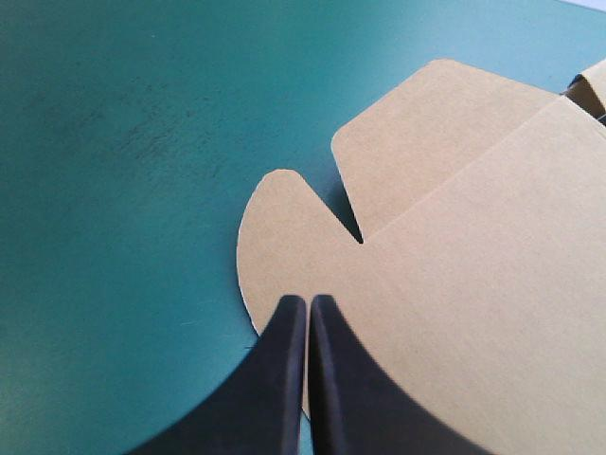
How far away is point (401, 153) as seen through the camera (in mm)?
369

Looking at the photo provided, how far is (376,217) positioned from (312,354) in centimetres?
25.7

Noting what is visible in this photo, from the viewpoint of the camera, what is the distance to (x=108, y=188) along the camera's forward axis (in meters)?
0.411

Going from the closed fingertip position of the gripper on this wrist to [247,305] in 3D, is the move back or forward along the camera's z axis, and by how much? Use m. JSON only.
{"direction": "forward", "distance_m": 0.231}

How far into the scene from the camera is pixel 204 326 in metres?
0.347

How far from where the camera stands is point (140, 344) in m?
0.340

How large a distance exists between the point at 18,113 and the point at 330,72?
31.1 cm

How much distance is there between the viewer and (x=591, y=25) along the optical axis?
53.2cm

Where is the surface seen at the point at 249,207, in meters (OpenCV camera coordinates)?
(-0.044, 0.001, 0.398)

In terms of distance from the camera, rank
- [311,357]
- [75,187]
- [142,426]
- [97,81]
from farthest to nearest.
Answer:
1. [97,81]
2. [75,187]
3. [142,426]
4. [311,357]

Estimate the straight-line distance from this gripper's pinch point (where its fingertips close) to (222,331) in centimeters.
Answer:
23.9

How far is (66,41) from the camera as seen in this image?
0.513 meters

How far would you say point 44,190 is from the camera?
410 mm

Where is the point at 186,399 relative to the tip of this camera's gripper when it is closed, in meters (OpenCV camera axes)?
(-0.080, 0.100, 0.198)

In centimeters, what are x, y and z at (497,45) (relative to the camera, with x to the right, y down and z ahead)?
(21.3, -17.4, 51.2)

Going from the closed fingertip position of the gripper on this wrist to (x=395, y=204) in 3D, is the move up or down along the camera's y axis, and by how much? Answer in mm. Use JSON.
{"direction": "up", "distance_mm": 33}

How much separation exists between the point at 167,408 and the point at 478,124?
11.91 inches

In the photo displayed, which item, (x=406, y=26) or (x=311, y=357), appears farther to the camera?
(x=406, y=26)

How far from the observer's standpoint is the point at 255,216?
0.390 meters

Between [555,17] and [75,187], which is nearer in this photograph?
[75,187]

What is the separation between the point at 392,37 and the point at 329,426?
51.0cm

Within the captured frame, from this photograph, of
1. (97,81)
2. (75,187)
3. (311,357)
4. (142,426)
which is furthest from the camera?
(97,81)

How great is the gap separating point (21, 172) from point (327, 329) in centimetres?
41.3

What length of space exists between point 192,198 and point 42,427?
196 mm

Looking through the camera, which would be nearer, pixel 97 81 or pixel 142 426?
pixel 142 426

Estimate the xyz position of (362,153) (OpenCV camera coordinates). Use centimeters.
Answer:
(4.9, -4.3, 38.2)

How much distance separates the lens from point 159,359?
33.4cm
